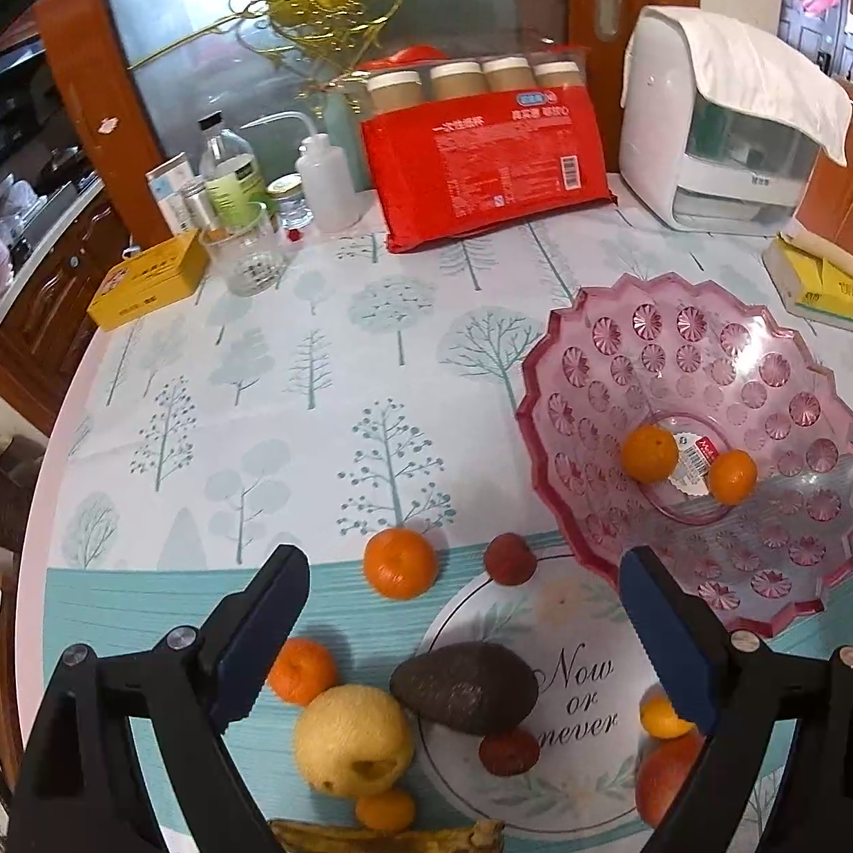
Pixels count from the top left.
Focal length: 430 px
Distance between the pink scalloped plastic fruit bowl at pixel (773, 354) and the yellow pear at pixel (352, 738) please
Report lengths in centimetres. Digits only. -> 40.3
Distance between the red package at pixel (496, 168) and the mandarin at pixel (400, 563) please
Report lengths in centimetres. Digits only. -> 39.0
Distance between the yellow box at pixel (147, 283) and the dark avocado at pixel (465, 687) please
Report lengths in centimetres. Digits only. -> 56.2
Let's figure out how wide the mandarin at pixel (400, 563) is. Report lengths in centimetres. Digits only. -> 4.7
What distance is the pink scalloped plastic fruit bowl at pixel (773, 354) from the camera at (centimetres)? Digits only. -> 28.2
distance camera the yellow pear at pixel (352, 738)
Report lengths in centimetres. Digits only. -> 16.8
